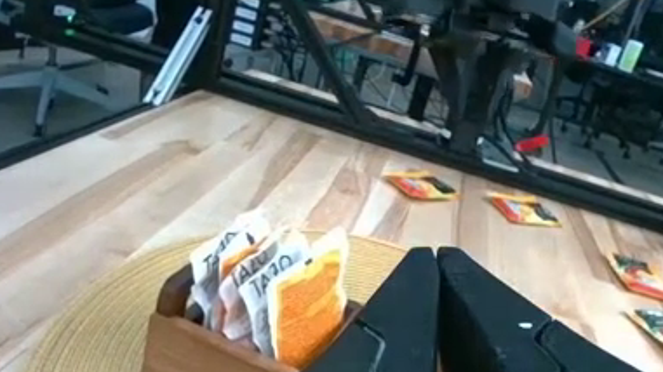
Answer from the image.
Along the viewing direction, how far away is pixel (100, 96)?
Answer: approx. 283.7 centimetres
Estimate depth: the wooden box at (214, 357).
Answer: approx. 26.7 centimetres
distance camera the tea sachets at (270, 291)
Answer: approx. 27.4 centimetres
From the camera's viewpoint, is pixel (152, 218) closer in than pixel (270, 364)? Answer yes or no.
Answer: no
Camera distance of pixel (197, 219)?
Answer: approx. 47.2 centimetres
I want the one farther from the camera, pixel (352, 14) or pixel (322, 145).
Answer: pixel (352, 14)
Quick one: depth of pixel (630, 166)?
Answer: approx. 393.6 centimetres
